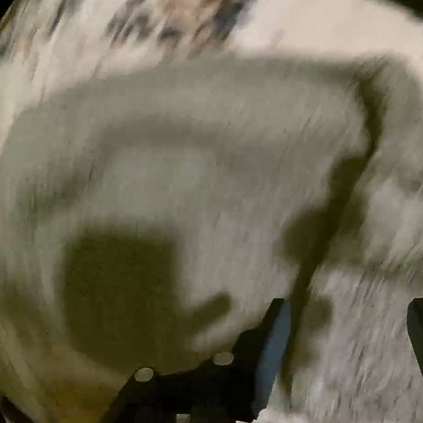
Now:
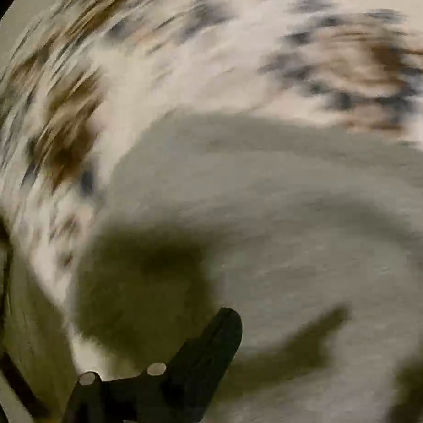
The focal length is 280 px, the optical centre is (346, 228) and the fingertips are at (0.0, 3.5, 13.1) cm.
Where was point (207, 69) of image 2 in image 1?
[65, 53]
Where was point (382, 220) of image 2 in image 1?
[186, 134]
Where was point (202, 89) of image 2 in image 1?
[60, 72]
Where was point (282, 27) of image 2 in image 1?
out of view
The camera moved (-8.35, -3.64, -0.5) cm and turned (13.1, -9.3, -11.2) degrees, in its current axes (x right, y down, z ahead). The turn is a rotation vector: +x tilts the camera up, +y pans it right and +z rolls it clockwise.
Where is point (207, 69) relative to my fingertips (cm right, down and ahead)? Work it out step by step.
Same point in image 1: (65, 53)
Lens distortion: too large to triangulate
Depth by eye ≈ 20.1 cm
Right of the camera ≈ -12.6 cm
Down from the camera ≈ -14.4 cm
Offset = (right, down, depth) - fingertips = (-12.6, -14.4, 20.1) - (0.0, 3.5, 13.1) = (-12.6, -17.9, 7.0) cm
Would the fingertips close on that exact spot? no
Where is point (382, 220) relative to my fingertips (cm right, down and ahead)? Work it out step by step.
Same point in image 1: (186, 134)
Lens distortion: too large to triangulate
Depth by eye ≈ 19.4 cm
Right of the camera = (x - centre x) * depth / focal length = (382 - 346) * 19.4 / 280 = 2.5 cm
Down from the camera = (y - centre y) * depth / focal length = (220 - 228) * 19.4 / 280 = -0.6 cm
Offset = (right, down, depth) - fingertips = (2.5, -0.6, 19.4) - (0.0, 3.5, 13.1) = (2.5, -4.1, 6.3) cm
Would the fingertips close on that exact spot? no
